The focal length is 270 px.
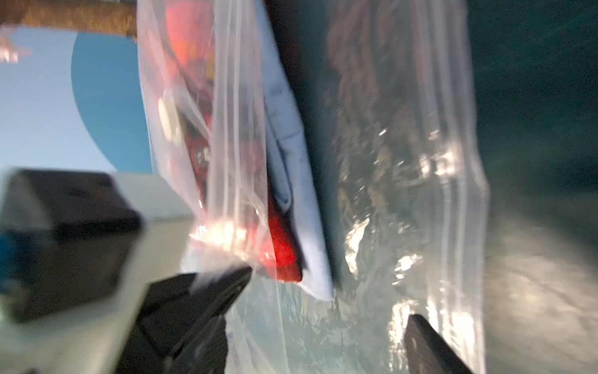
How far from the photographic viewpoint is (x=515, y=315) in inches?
4.51

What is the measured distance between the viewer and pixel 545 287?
0.104 m

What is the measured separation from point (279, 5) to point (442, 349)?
0.233 metres

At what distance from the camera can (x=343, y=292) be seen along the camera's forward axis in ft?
0.696

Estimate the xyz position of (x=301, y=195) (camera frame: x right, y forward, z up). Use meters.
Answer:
(0.003, 0.218, -0.006)

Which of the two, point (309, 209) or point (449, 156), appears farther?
point (309, 209)

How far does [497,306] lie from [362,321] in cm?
9.8

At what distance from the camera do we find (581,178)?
0.092 m

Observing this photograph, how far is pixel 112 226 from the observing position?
0.292 feet

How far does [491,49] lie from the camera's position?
4.27 inches

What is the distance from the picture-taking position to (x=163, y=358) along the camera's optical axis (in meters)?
0.136

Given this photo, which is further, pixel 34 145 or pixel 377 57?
pixel 34 145

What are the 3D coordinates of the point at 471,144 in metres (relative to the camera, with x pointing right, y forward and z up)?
(0.078, 0.120, 0.018)

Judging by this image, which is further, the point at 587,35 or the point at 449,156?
the point at 449,156

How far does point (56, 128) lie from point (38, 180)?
82.6 cm

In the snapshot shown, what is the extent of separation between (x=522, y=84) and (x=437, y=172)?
0.155ft

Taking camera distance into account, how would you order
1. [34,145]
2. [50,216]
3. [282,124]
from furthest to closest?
[34,145] > [282,124] > [50,216]

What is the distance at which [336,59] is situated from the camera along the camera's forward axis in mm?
178

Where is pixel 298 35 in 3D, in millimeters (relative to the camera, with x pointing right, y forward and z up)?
(0, 206, 106)

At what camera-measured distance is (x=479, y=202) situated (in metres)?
0.121

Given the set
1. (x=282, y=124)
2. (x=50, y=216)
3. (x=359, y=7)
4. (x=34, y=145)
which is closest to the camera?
(x=50, y=216)

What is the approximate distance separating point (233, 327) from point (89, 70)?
725 millimetres

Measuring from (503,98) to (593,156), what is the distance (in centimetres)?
3.5
